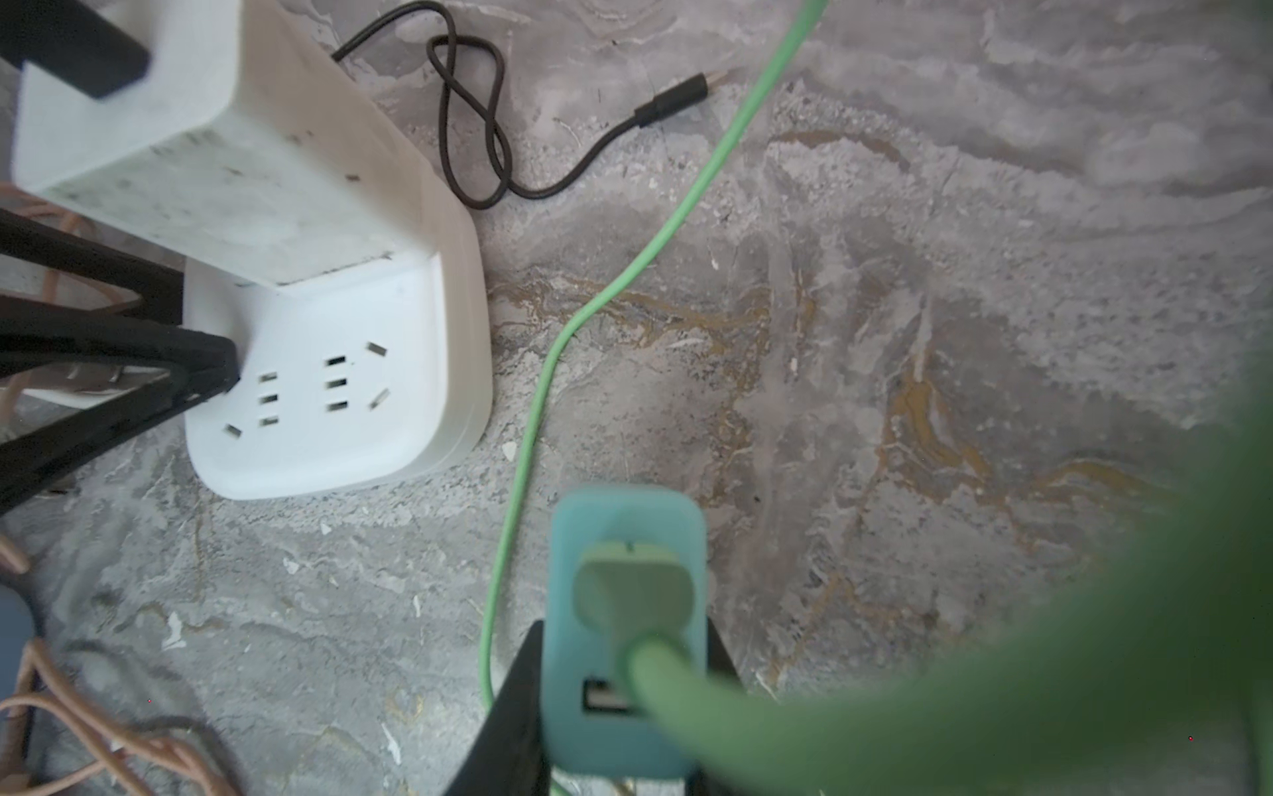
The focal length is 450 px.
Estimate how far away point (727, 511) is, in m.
0.130
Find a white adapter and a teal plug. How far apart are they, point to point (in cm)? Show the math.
White adapter: pixel (241, 158), depth ≈ 8.2 cm
Teal plug: pixel (630, 534), depth ≈ 7.0 cm
Gap across the image ≈ 9.3 cm
Depth gap = 8.2 − 7.0 = 1.2 cm
Total distance = √(gap across the image² + depth gap²) = √(9.3² + 1.2²) = 9.4 cm
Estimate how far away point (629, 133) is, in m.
0.150
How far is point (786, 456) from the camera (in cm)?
12.8
